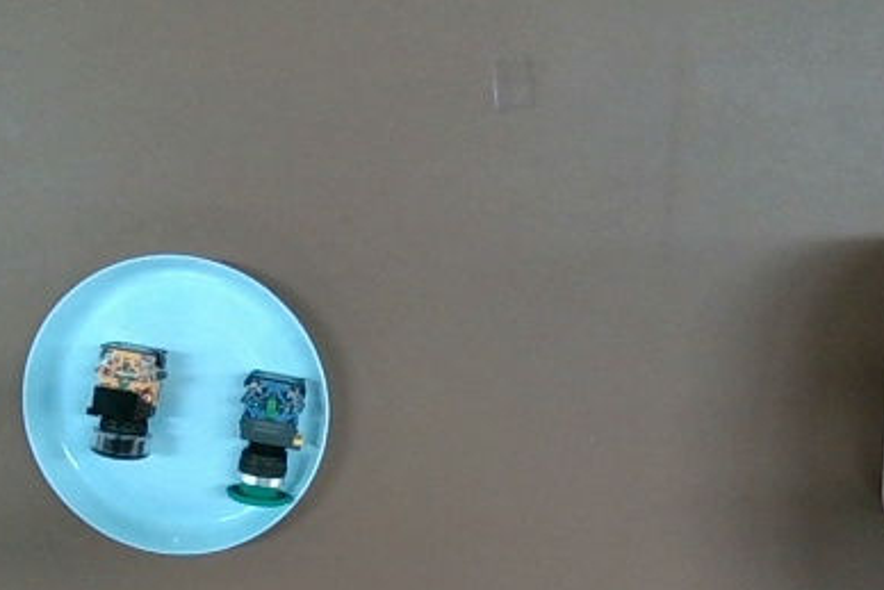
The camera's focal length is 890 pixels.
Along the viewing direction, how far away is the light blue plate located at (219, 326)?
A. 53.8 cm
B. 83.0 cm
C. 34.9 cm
A
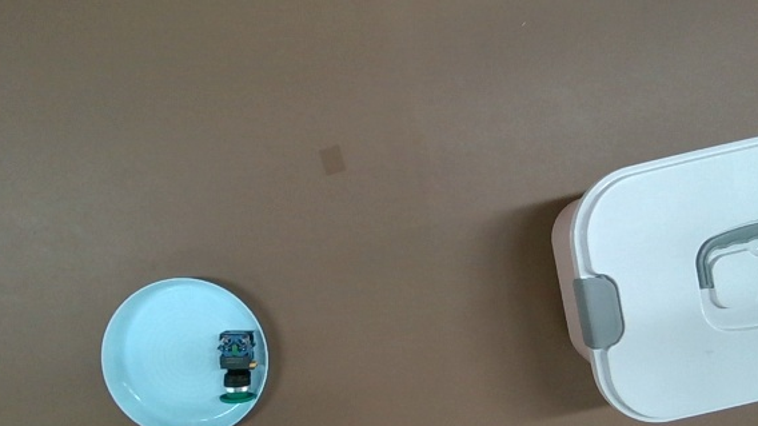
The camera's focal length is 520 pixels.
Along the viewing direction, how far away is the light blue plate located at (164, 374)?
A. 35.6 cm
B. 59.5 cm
B
